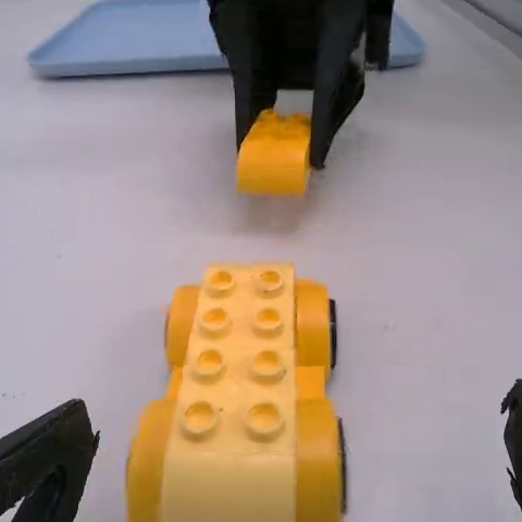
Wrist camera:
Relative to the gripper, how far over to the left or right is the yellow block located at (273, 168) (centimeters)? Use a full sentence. The off-center distance of the yellow block located at (273, 168) from the gripper centerline is 1.1 cm to the left.
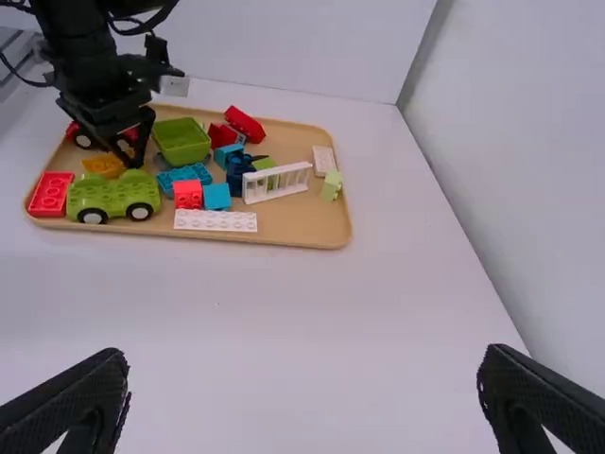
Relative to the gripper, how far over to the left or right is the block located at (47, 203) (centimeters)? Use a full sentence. The off-center distance of the block located at (47, 203) from the gripper centerline is 28.2 cm to the left.
